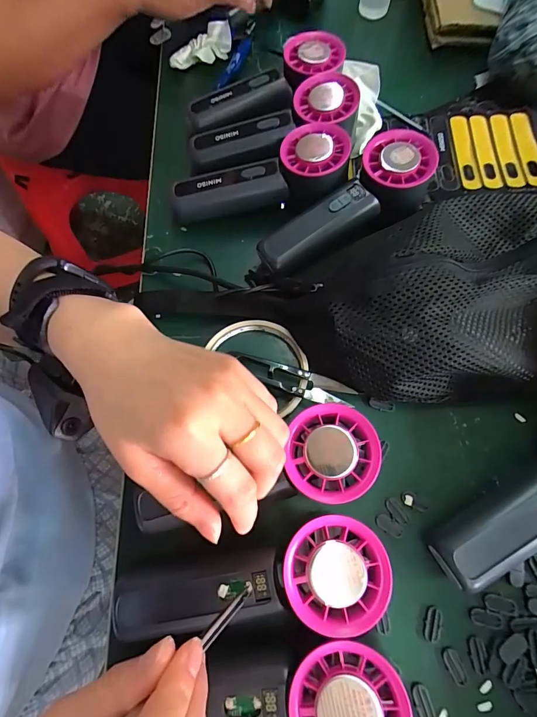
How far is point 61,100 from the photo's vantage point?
574 mm

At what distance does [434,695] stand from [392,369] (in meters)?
0.20

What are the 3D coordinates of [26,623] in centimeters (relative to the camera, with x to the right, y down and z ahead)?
(-16.9, 18.4, 25.3)

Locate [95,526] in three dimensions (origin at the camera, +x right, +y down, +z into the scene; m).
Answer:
(-0.142, 0.138, 0.297)

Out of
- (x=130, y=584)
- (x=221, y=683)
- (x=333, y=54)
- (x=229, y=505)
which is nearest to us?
(x=229, y=505)

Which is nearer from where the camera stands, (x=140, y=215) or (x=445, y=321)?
(x=445, y=321)

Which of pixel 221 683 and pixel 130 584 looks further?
pixel 130 584

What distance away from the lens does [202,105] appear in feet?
1.15

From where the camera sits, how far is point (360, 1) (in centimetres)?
44.2

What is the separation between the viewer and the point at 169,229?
0.34m

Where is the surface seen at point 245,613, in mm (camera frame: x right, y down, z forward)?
(-13, 142, 202)

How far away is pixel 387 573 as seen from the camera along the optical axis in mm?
196

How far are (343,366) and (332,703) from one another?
7.29 inches

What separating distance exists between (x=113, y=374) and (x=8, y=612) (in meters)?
0.20

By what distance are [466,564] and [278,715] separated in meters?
0.13

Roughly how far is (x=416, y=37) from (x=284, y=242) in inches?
14.20

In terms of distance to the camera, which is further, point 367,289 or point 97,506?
point 97,506

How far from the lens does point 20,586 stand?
25.1 cm

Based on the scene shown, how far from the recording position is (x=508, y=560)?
216 millimetres

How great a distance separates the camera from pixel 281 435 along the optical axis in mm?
184

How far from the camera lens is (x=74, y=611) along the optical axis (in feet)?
0.90

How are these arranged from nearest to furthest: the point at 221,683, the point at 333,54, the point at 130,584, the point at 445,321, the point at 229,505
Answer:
the point at 229,505 → the point at 221,683 → the point at 130,584 → the point at 445,321 → the point at 333,54

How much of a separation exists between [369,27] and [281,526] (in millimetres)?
594
